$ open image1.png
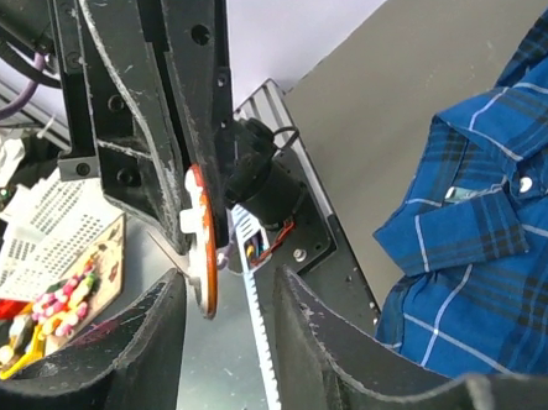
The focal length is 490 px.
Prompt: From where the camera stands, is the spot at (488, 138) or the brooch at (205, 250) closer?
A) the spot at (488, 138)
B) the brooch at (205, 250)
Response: B

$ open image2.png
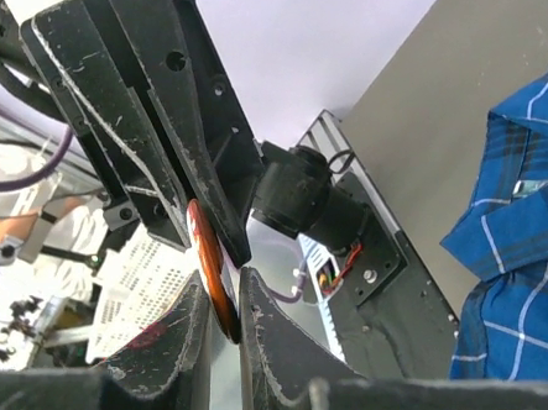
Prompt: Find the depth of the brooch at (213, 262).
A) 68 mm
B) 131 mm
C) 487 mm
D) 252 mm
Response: B

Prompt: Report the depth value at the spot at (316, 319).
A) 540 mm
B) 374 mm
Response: A

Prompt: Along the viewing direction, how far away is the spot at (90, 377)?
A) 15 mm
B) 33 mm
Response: B

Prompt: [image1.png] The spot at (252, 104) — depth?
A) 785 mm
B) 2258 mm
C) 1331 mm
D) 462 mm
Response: A

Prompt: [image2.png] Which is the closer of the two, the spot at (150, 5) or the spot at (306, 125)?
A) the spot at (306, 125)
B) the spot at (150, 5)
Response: B

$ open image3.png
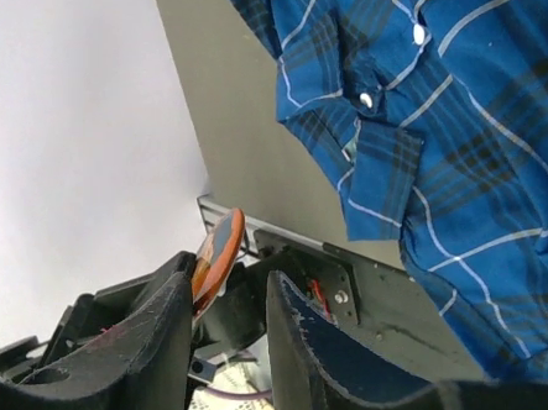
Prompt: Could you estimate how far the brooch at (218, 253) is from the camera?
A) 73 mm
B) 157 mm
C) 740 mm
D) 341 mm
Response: B

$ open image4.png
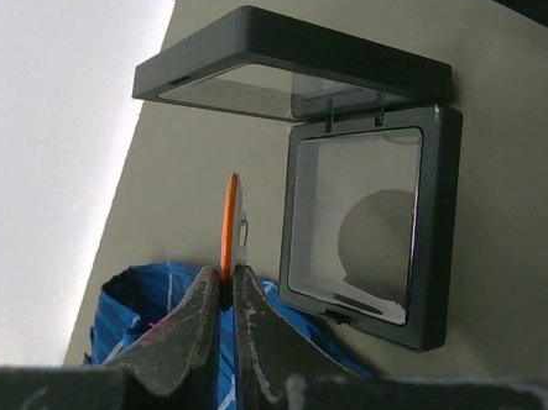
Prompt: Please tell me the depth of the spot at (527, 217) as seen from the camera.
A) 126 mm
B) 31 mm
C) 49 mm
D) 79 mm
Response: A

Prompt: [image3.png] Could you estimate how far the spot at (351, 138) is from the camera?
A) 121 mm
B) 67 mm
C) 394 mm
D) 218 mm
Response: C

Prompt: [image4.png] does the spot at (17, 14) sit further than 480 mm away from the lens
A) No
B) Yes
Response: A

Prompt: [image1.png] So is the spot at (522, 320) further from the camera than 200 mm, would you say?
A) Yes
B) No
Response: A

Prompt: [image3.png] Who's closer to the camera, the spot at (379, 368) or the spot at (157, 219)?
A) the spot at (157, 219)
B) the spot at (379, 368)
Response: B

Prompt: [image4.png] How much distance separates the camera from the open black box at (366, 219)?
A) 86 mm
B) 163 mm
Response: B

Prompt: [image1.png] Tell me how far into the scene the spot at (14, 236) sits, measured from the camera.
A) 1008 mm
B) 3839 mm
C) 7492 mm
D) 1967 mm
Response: A

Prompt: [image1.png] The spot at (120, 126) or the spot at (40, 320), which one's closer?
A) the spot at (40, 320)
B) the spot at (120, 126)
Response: B

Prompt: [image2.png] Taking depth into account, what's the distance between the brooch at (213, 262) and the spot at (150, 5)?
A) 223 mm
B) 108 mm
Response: B

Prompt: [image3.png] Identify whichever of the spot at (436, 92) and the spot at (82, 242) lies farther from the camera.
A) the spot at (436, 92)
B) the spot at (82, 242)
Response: B

